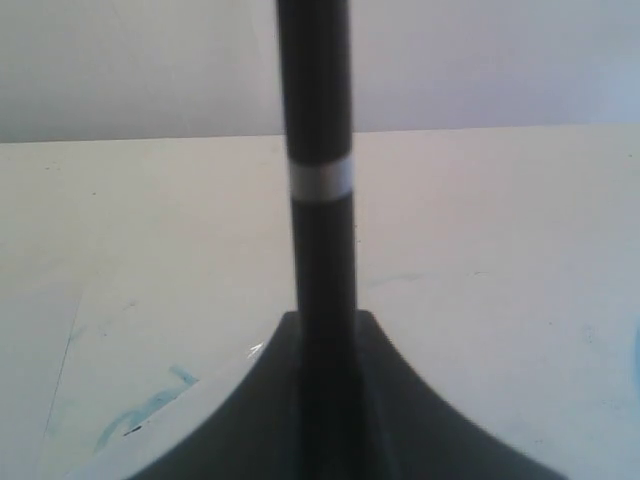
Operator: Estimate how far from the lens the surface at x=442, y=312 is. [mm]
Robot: 383
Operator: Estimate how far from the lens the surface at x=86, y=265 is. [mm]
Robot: 507
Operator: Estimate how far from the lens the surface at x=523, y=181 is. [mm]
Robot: 500
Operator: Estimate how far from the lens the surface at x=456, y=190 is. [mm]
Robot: 508
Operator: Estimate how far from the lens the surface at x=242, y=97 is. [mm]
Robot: 715
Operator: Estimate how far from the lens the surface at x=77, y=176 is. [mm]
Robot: 677
